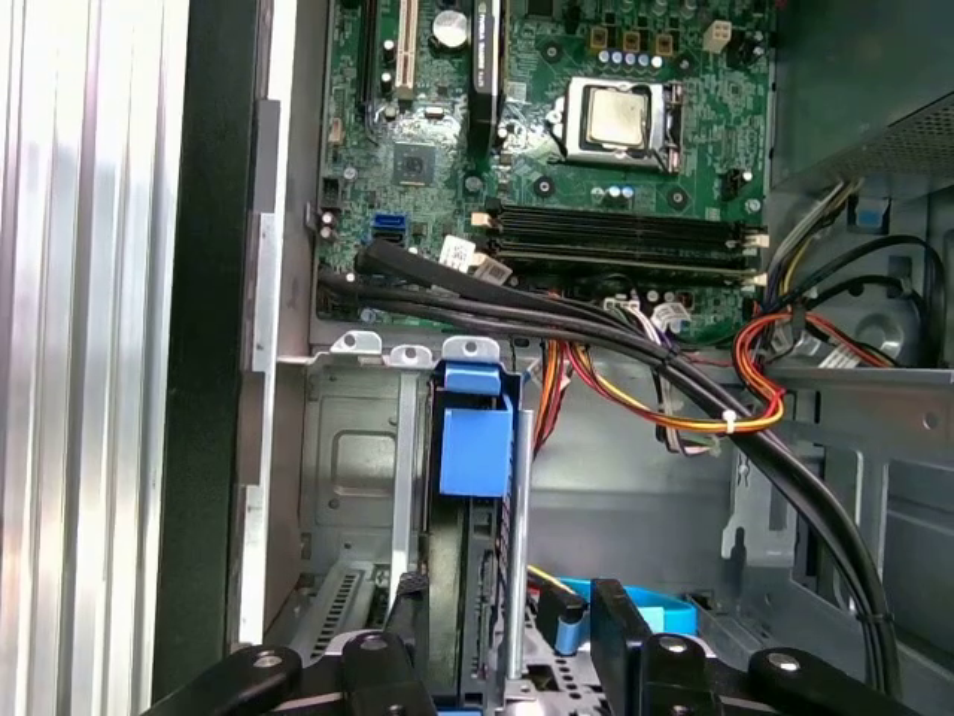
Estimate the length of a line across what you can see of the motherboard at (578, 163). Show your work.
Real size ≈ 24.5 cm
Edge pixels: (323, 152), (765, 172)
Size in the image = √((765 - 323)² + (172 - 152)²) = 442 px
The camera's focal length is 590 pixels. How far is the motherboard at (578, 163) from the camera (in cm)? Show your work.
Depth = focal length · real size / size in the image = 590 · 24.5 / 442 = 32.7 cm
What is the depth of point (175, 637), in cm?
15.4
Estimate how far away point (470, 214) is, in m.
0.316
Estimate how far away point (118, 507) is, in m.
0.326
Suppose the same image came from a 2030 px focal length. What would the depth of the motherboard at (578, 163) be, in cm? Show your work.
Depth = focal length · real size / size in the image = 2030 · 24.5 / 442 = 112.5 cm
